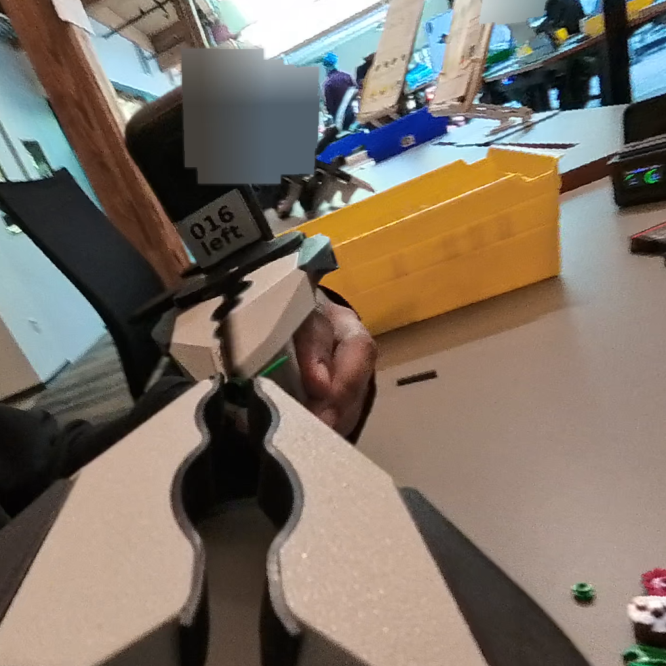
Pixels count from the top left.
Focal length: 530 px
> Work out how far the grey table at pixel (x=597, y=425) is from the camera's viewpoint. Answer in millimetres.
Its depth is about 325mm.
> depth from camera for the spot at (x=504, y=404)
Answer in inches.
14.7in, roughly.
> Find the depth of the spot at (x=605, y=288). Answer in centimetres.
48.8cm, roughly.
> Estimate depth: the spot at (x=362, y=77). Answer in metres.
Looks like 3.104m.
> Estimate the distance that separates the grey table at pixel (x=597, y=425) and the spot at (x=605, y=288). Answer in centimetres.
Somewhere around 19.5cm.
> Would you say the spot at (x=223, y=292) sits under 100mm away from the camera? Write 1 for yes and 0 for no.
0
